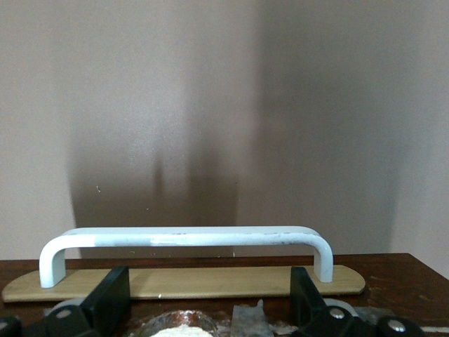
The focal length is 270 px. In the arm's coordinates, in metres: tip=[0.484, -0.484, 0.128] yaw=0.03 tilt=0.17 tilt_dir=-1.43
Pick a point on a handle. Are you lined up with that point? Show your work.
Handle: pixel (184, 237)
Spot straight below the gripper: (209, 274)
Error right in the image ≈ -0.013 m
Error up in the image ≈ 0.025 m
Image right, in the arm's axes = (cos(yaw), sin(yaw)) = (cos(0.03), sin(0.03)) = (1.000, 0.030)
Image up, in the arm's axes = (-sin(yaw), cos(yaw)) = (-0.030, 1.000)
Move = error right * image right + error up * image up = -0.013 * (1.000, 0.030) + 0.025 * (-0.030, 1.000) = (-0.014, 0.025) m
Goal = tip + move = (0.484, -0.484) + (-0.014, 0.025) = (0.470, -0.459) m
Distance to move = sqrt((-0.014)^2 + 0.025^2) = 0.029 m
Lined up (within 0.02 m)? 0.029 >= 0.02, so no
